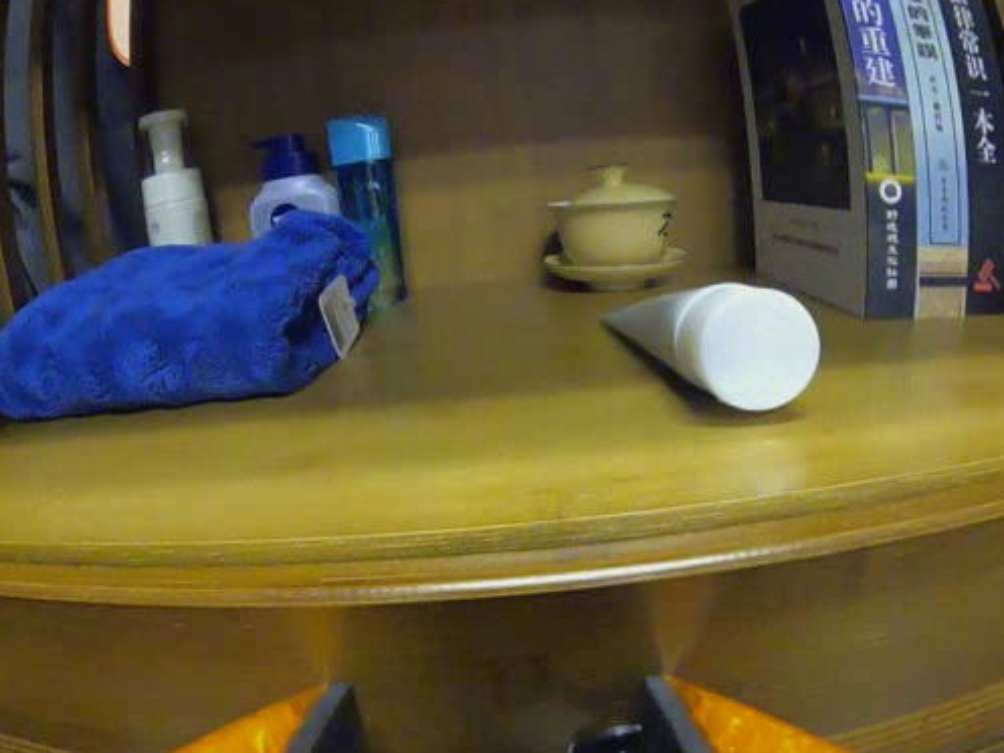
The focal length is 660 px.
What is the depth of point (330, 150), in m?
0.384
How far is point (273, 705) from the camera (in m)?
0.128
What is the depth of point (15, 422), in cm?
24.8
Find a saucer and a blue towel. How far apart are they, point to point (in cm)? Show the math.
Saucer: at (613, 279), depth ≈ 38.4 cm
Blue towel: at (182, 324), depth ≈ 22.6 cm
Gap in the image plane ≈ 19.6 cm
Depth gap = 38.4 − 22.6 = 15.8 cm
Distance = √(gap in the image plane² + depth gap²) = √(19.6² + 15.8²) = 25.2 cm
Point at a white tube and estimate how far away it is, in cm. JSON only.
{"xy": [730, 334], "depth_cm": 17.2}
